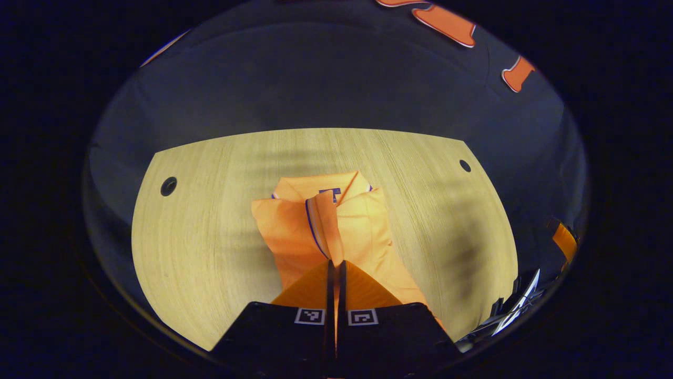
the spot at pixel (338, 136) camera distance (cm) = 40.3
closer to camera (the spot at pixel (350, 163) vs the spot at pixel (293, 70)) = spot at pixel (293, 70)
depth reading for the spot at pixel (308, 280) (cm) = 11.0
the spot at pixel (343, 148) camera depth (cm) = 38.7
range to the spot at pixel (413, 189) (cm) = 35.3
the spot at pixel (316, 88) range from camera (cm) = 27.1
